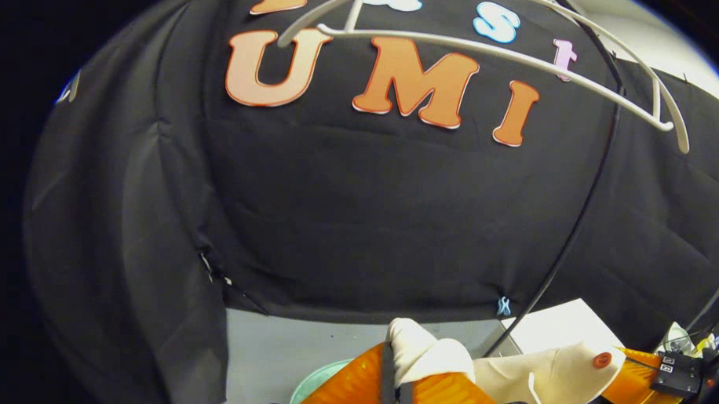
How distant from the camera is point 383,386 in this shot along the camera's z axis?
7.2 cm

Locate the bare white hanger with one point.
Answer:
(490, 49)

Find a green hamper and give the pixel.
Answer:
(316, 381)

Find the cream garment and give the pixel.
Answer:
[552,377]

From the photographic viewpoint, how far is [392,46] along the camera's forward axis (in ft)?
2.15

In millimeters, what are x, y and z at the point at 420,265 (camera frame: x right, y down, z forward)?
(275, 328, 1083)

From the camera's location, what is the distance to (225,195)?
0.88 meters

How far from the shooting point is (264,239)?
3.188 ft

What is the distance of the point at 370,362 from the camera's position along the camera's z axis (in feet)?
0.30

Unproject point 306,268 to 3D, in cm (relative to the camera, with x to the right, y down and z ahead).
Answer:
(-24.0, 32.5, 105.1)

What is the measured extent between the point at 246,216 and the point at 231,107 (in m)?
0.47

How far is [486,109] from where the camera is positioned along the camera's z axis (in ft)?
2.57

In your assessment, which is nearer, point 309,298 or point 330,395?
point 330,395

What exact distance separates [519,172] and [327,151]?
787 mm

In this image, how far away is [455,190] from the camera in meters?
0.92

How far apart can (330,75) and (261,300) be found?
1179 mm

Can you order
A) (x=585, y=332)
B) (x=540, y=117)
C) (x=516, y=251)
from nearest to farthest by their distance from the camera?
(x=585, y=332) < (x=540, y=117) < (x=516, y=251)

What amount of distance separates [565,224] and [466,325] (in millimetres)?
928

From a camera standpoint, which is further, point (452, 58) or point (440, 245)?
point (440, 245)

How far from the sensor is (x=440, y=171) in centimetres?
88.2
